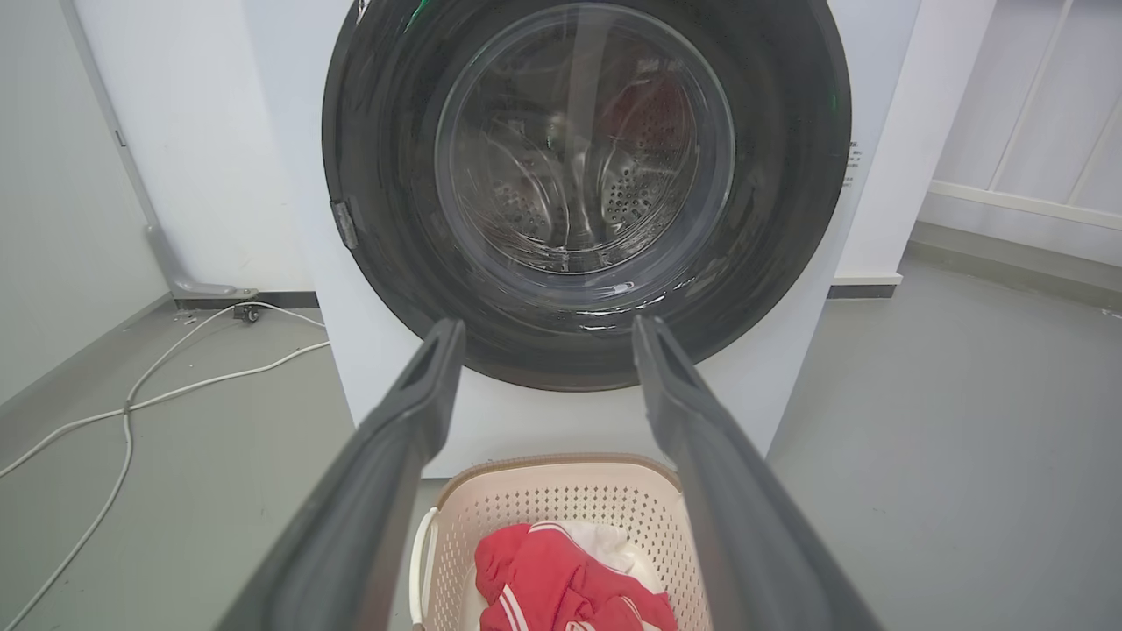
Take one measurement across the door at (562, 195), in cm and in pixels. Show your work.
Physical size ≈ 48.9 cm
Edges: (330, 195), (838, 195)
Size in the image = 838 − 330 = 508 px
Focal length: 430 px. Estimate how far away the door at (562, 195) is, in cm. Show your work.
Depth = focal length × physical size ÷ size in the image = 430 × 48.9 ÷ 508 = 41.4 cm
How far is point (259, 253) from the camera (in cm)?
108.6
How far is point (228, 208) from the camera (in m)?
1.027
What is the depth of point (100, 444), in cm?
74.7
